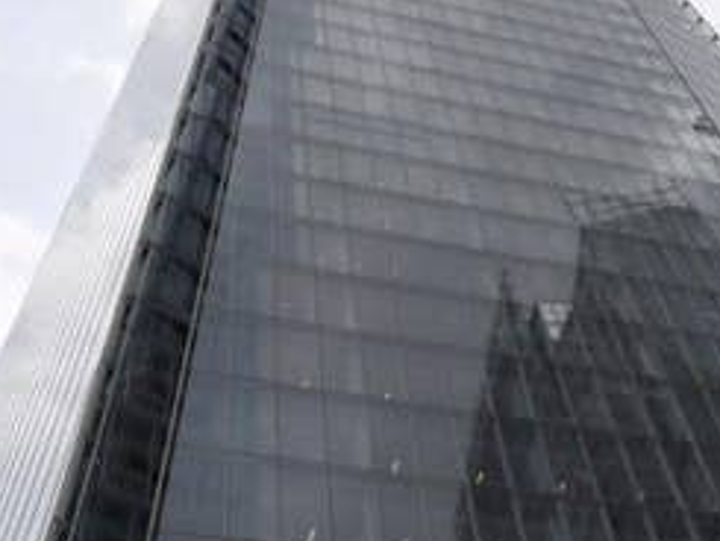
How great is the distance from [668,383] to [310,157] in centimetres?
1591

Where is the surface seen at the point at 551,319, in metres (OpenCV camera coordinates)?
(6.62, 1.67, 46.62)

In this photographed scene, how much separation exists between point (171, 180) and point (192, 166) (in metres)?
1.69

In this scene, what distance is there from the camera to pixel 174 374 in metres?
42.2

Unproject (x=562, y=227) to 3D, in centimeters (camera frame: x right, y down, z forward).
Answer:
(793, -166, 5230)

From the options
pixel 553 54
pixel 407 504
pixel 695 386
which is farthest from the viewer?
pixel 553 54

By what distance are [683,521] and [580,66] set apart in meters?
34.4

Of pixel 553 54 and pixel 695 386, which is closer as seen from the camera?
pixel 695 386

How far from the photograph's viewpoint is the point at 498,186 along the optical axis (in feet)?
177

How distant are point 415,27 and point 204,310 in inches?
1079

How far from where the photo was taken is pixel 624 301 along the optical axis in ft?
161

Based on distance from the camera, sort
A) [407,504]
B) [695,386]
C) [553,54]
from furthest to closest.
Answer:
[553,54], [695,386], [407,504]

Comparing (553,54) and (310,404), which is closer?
(310,404)

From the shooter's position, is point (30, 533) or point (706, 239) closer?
point (30, 533)

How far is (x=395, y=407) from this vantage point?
40150 mm

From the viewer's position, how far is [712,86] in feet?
254

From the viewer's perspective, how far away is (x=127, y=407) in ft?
132

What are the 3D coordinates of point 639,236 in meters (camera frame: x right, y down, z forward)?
(11.24, -1.34, 53.68)

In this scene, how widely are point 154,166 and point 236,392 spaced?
16.2m

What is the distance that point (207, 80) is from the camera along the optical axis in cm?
5675

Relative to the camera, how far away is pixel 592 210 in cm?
5430

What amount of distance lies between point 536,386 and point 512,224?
33.2 feet

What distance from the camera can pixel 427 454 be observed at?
3874cm
